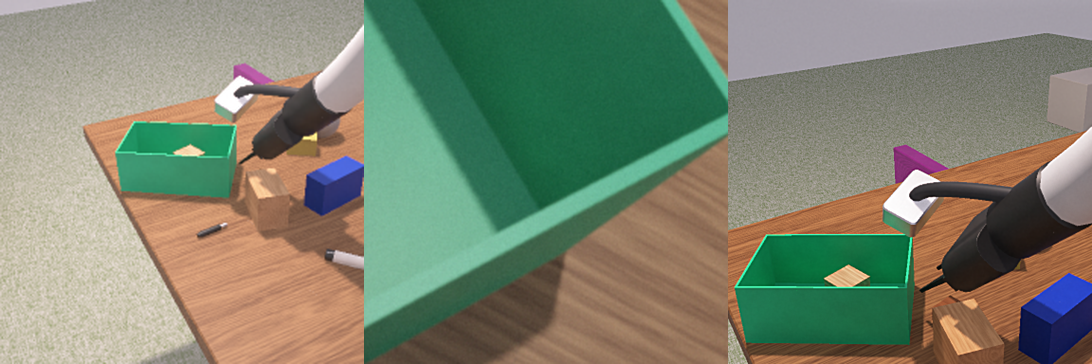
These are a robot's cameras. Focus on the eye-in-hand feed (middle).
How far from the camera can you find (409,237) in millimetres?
139

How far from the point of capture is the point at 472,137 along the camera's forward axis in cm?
15.3

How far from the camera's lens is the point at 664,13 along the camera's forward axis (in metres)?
0.096

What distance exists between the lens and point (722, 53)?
0.647 ft

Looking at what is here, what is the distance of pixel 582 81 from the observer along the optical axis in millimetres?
118

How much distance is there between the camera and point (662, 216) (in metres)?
0.168

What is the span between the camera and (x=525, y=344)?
0.142 meters
